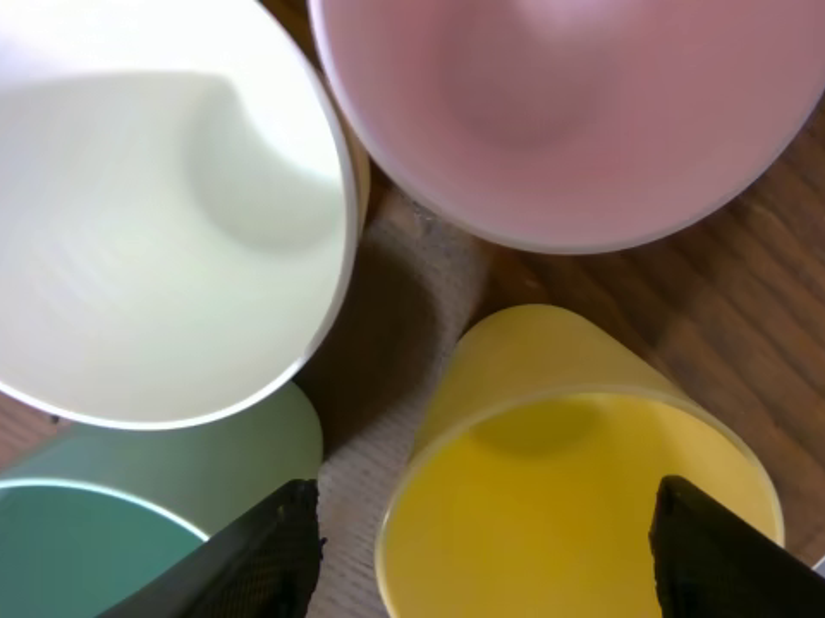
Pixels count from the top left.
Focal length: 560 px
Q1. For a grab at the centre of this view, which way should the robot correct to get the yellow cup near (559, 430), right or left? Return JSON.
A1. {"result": "right"}

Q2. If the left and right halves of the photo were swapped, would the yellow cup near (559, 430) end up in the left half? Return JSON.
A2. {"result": "yes"}

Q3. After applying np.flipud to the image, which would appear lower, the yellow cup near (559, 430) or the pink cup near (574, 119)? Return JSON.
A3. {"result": "the pink cup"}

